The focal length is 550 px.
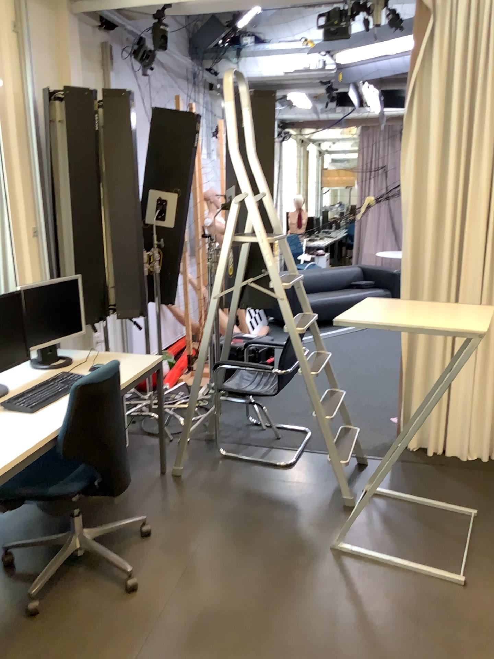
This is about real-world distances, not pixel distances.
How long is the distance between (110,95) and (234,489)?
2322 millimetres

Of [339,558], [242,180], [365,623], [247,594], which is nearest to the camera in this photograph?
[365,623]

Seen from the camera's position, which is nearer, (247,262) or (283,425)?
(247,262)

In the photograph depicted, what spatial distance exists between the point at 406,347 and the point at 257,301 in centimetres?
99

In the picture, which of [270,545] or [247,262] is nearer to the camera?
[270,545]

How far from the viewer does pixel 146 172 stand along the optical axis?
3598 mm

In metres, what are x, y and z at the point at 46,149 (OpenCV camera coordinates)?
(-1.20, -1.04, 3.29)

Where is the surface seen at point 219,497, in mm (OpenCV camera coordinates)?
(-150, 960, 3010)

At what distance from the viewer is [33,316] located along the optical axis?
2.80m

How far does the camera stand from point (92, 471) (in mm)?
2367

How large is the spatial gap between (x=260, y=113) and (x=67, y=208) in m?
1.30

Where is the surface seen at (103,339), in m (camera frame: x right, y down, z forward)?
(-0.99, 0.12, 3.77)

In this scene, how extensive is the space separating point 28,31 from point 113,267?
142 centimetres

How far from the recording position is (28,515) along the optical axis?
2.66 meters

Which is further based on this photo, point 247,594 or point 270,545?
point 270,545

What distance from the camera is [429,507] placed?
2826 mm

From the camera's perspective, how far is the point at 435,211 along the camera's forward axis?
315cm

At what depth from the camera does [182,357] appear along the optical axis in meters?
4.70

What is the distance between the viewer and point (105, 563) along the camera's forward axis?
2432 millimetres

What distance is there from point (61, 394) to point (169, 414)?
139 cm

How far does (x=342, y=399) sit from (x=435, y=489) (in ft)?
2.32

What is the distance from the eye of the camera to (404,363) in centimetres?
347

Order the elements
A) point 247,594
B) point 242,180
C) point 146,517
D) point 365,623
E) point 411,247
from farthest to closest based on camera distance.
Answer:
point 411,247 > point 242,180 > point 146,517 > point 247,594 > point 365,623
